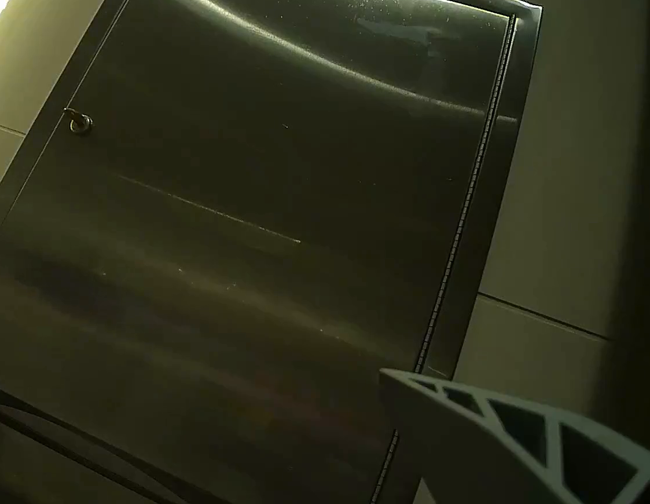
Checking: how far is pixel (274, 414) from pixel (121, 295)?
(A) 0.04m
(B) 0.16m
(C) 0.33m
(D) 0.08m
(B) 0.16m
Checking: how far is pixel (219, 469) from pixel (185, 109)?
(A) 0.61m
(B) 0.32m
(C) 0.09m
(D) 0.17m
(B) 0.32m
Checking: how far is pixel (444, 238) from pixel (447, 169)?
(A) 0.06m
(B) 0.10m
(A) 0.06m
